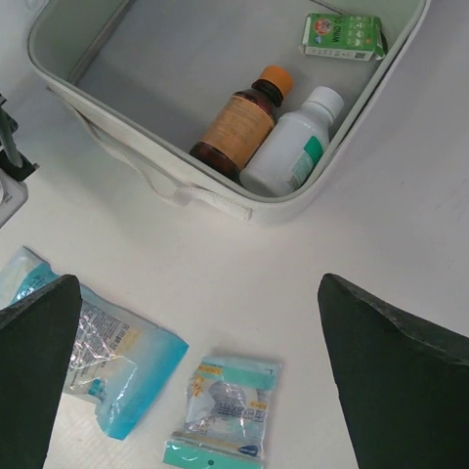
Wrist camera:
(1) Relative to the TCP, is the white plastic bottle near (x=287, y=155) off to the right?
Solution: yep
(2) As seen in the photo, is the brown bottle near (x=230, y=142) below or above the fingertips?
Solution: above
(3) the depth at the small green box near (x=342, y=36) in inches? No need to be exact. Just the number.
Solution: 14
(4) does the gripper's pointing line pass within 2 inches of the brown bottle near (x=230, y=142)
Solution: nope
